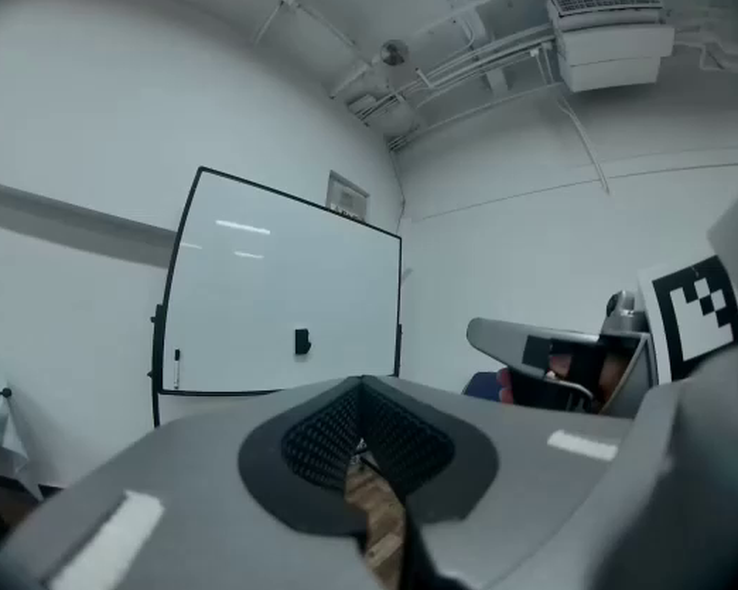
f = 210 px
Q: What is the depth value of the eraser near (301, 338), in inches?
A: 35.9 inches
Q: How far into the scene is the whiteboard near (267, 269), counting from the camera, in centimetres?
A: 84.2 centimetres
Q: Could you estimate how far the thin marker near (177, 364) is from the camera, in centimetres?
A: 60.1 centimetres
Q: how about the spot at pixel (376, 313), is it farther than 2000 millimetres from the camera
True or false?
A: False
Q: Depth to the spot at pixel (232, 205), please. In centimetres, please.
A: 74.2 centimetres
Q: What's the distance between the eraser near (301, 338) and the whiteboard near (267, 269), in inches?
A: 13.2 inches
